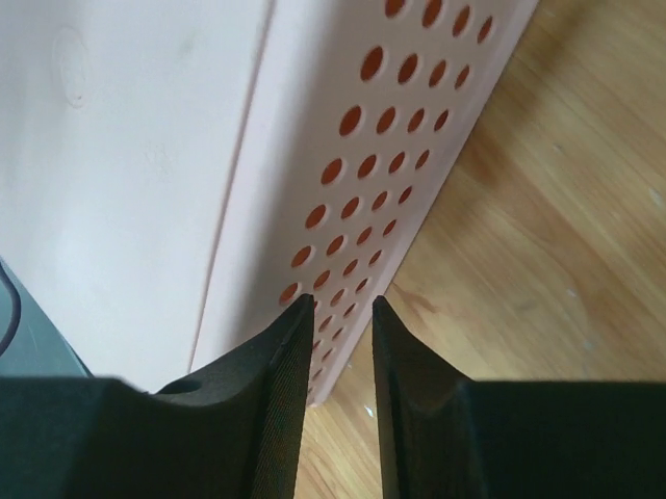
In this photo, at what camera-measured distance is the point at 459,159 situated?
162 millimetres

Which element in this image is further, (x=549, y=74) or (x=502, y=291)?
(x=502, y=291)

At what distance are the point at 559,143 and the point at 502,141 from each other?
1.9 centimetres

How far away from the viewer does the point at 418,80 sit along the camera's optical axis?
0.12 m

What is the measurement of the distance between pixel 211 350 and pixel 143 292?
3.7 centimetres

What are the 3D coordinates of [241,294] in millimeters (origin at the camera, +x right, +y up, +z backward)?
(-26, -13, -131)

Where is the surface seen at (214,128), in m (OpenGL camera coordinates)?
(-0.030, 0.031, -0.116)

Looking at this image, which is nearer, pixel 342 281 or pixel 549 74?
pixel 549 74

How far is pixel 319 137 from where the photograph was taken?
4.26 inches

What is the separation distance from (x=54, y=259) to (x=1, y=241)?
0.06 metres

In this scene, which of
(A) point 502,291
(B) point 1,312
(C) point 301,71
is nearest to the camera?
(C) point 301,71

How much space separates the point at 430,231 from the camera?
178 millimetres

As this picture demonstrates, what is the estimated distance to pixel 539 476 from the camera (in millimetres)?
29

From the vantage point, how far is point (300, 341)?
11.5 cm

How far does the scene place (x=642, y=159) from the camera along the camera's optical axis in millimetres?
127

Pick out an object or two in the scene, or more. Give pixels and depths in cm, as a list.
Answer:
- pink container [110,198]: 15.9 cm

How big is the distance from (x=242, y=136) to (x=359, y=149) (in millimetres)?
31

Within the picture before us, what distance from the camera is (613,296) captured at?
5.57 inches
